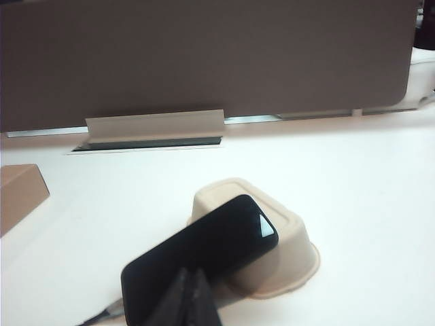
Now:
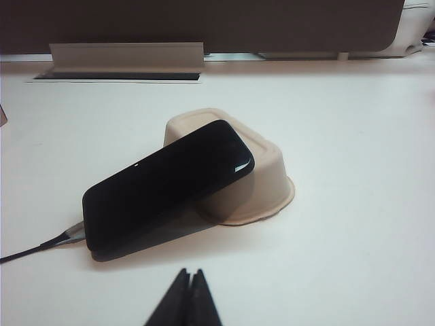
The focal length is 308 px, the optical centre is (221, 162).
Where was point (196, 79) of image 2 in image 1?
[218, 143]
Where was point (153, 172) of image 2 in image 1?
[185, 248]
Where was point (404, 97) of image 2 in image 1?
[422, 152]
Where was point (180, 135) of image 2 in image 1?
[207, 208]
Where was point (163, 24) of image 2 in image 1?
[186, 95]
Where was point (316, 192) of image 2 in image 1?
[341, 259]
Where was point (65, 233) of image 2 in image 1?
[106, 310]
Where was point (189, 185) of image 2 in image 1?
[219, 261]
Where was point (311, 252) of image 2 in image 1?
out of view
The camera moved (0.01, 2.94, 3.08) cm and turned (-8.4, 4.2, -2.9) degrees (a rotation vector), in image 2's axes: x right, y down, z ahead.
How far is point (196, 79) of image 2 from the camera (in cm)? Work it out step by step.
In image 1: (218, 143)
Lens distortion: small
Without the rotation = (218, 143) rotated by (8.4, -4.2, 2.9) degrees = (197, 96)
Disparity in y = 96 - 79 = 17 px
Pixels from centre = 96 - 162 = -66 px
Depth = (focal length * move down - pixels from centre * move ahead) / disparity = (308 * 2.94 - (-66) * 3.08) / 17 = (905.52 - (-203.28)) / 17 = 1108.8 / 17 = 65.2 cm
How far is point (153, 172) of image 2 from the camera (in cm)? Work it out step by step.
In image 1: (185, 248)
Lens distortion: small
Without the rotation = (185, 248) rotated by (8.4, -4.2, 2.9) degrees = (160, 199)
Disparity in y = 199 - 172 = 27 px
Pixels from centre = 199 - 162 = 37 px
Depth = (focal length * move down - pixels from centre * move ahead) / disparity = (308 * 2.94 - 37 * 3.08) / 27 = (905.52 - 113.96) / 27 = 791.56 / 27 = 29.3 cm
